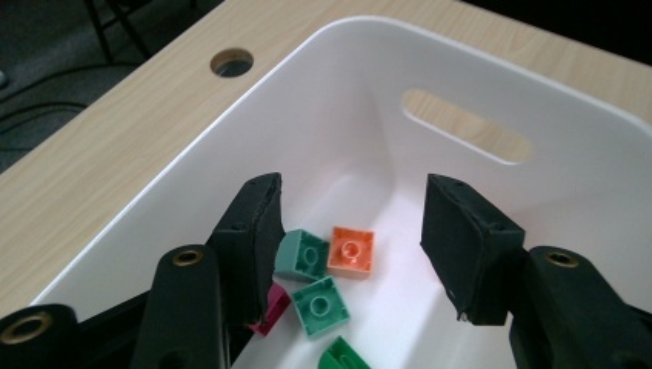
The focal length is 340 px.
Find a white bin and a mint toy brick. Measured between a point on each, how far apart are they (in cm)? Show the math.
White bin: pixel (322, 126), depth ≈ 23.2 cm
Mint toy brick: pixel (322, 311), depth ≈ 22.6 cm
Difference across the image ≈ 12.6 cm
Depth difference = 23.2 - 22.6 = 0.6 cm
Distance = √(difference across the image² + depth difference²) = √(12.6² + 0.6²) = 12.6 cm
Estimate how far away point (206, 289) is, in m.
0.060
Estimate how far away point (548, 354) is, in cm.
6.3
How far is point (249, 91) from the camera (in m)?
0.156
